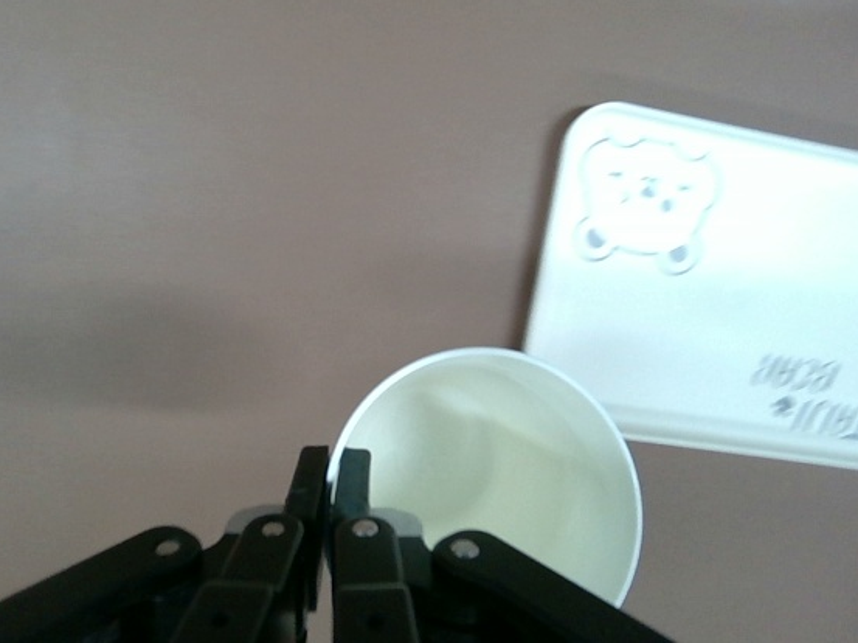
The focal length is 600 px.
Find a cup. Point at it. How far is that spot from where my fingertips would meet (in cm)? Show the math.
Where the fingertips would meet: pixel (333, 504), depth ≈ 16.4 cm
Cup: pixel (484, 440), depth ≈ 21.2 cm
Forward = object depth - fingertip depth = 21.2 - 16.4 = 4.8 cm
Right of the fingertips ≈ 5.0 cm
Down from the fingertips ≈ -0.5 cm
Total distance = √(forward² + right² + down²) = √(4.8² + 5.0² + (-0.5)²) = 6.9 cm
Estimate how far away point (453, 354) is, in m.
0.179
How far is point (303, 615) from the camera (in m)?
0.126
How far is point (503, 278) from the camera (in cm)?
40.7
